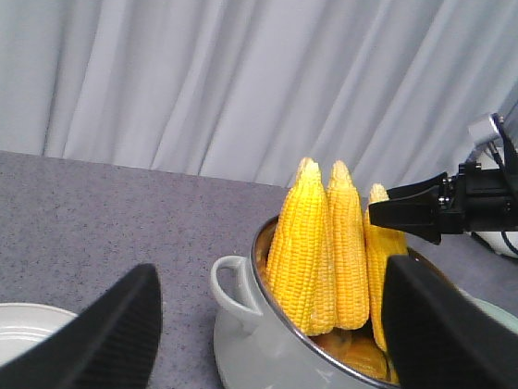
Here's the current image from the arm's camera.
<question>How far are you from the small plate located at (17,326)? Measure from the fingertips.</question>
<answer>380 mm</answer>
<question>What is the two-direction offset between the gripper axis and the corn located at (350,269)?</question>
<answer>89 mm to the right, 197 mm down</answer>
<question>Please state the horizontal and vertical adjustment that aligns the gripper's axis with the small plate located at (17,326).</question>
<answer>220 mm to the left, 202 mm down</answer>
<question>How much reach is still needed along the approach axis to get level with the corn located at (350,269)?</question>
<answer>314 mm</answer>
